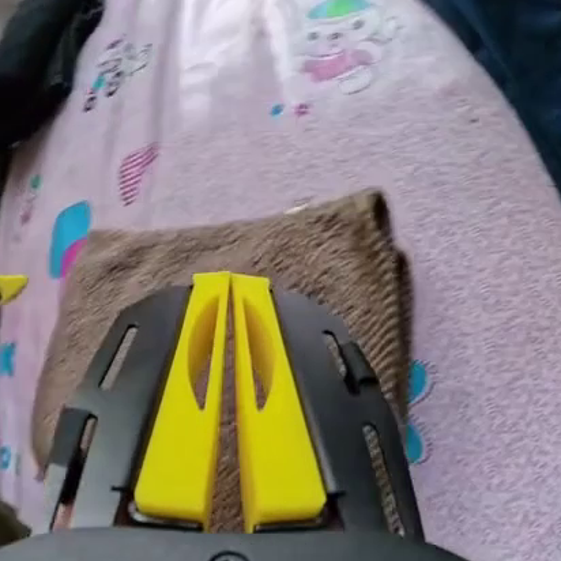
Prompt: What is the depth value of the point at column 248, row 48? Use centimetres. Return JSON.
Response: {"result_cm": 42}

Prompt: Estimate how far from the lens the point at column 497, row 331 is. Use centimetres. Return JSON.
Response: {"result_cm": 24}

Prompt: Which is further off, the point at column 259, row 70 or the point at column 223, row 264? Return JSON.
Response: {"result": "point at column 259, row 70"}

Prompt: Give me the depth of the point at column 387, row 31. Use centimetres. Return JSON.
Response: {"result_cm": 33}

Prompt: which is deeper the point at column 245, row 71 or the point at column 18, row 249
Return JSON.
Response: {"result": "point at column 18, row 249"}

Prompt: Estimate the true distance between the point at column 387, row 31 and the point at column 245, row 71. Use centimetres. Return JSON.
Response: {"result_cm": 17}

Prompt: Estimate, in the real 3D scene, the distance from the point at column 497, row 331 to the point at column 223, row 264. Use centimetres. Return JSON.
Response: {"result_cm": 20}

